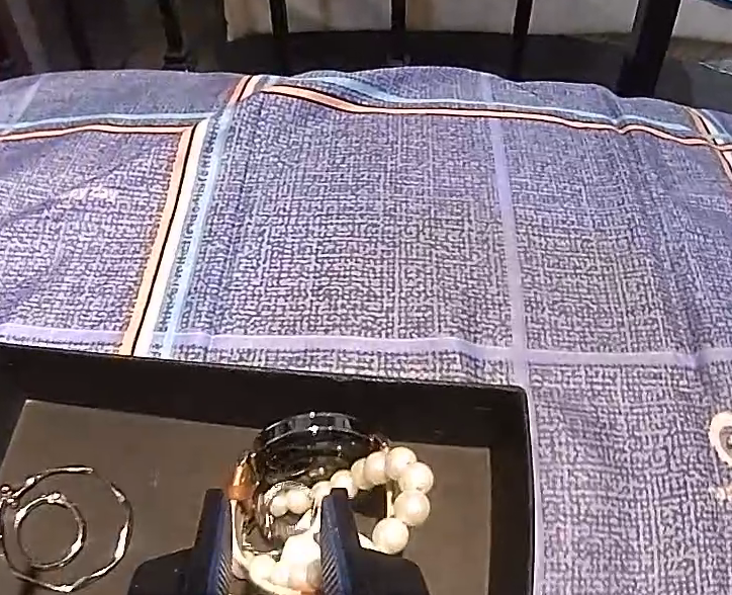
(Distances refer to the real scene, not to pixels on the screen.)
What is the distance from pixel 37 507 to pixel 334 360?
130mm

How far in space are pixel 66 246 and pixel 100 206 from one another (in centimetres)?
2.6

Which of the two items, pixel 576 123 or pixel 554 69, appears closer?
pixel 576 123

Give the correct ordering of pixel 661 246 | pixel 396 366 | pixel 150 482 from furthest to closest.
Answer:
pixel 661 246
pixel 396 366
pixel 150 482

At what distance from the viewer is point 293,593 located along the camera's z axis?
0.162m

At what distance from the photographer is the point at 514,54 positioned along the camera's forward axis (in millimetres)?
543

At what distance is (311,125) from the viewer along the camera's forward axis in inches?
13.00

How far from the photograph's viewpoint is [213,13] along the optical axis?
979 mm

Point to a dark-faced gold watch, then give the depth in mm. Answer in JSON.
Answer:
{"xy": [319, 442], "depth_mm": 191}

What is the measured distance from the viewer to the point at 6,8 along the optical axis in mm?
574

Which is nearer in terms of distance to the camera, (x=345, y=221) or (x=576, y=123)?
(x=345, y=221)

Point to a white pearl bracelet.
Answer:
(400, 493)

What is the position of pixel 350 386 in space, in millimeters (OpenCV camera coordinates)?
(-5, 28, 196)

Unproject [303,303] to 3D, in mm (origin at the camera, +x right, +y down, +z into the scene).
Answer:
(-26, 2, 264)

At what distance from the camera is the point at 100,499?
20.5 cm

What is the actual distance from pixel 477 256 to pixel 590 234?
2.44 inches

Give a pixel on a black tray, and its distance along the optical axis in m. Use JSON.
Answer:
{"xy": [234, 380], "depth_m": 0.200}

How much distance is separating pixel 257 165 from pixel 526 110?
0.518ft

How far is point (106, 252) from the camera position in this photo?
279 mm

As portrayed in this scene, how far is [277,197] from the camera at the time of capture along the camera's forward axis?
0.985 feet
